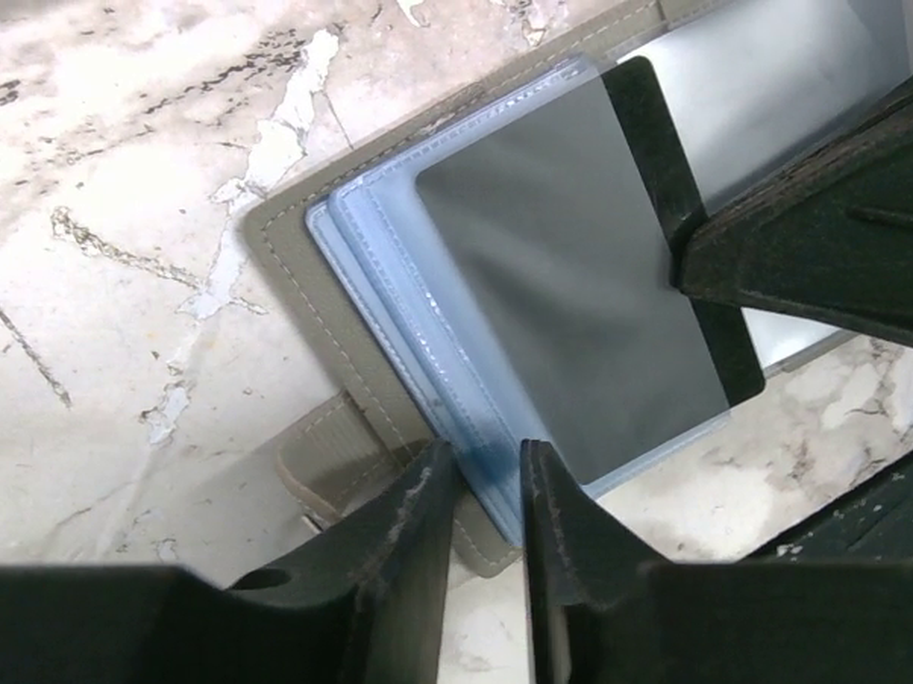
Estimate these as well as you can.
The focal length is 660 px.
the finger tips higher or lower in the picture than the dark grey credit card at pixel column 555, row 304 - lower
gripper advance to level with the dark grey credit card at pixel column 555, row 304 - 2.4 cm
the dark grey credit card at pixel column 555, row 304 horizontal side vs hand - right
